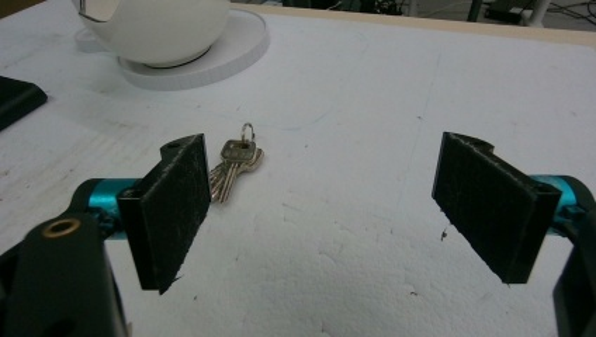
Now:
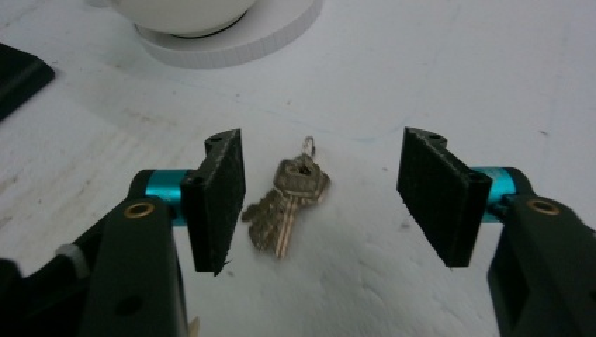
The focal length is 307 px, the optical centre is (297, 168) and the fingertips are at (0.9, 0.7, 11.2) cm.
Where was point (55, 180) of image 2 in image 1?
[42, 171]
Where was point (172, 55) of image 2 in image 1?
[147, 80]
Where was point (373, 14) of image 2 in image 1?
[306, 51]
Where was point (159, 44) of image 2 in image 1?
[137, 72]
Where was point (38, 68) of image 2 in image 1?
[34, 92]
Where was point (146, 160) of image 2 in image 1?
[122, 152]
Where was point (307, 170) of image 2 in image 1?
[246, 146]
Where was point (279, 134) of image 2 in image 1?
[228, 128]
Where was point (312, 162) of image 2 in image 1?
[250, 141]
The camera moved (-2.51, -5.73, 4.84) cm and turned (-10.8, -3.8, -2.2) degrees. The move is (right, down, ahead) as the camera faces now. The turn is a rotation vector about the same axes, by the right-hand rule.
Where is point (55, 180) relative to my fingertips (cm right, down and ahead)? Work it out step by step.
Match in image 1: (42, 171)
Lens distortion: small
Without the rotation = (42, 171) rotated by (10.8, 3.8, 2.2) degrees = (72, 105)
Parallax in y = 105 - 180 = -75 px
Pixels from centre = 105 - 168 = -63 px
Depth = (focal length * move down - pixels from centre * move ahead) / parallax = (307 * (-5.73) - (-63) * 4.84) / (-75) = (-1759.11 - (-304.92)) / (-75) = -1454.19 / (-75) = 19.4 cm
Right of the camera ~ -15.5 cm
Down from the camera ~ 0.8 cm
From the fingertips = (right, down, depth) - fingertips = (-15.5, 0.8, 19.4) - (0.9, 0.7, 11.2) = (-16.4, 0.1, 8.2) cm
Between the fingers? no
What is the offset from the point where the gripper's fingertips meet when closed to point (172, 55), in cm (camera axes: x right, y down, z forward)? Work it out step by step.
Match in image 1: (147, 80)
Lens distortion: small
Without the rotation = (147, 80) rotated by (10.8, 3.8, 2.2) degrees = (166, 11)
Parallax in y = 11 - 55 = -44 px
Pixels from centre = 11 - 168 = -157 px
Depth = (focal length * move down - pixels from centre * move ahead) / parallax = (307 * (-5.73) - (-157) * 4.84) / (-44) = (-1759.11 - (-759.88)) / (-44) = -999.23 / (-44) = 22.7 cm
Right of the camera ~ -9.4 cm
Down from the camera ~ -8.4 cm
From the fingertips = (right, down, depth) - fingertips = (-9.4, -8.4, 22.7) - (0.9, 0.7, 11.2) = (-10.3, -9.1, 11.5) cm
Between the fingers? no
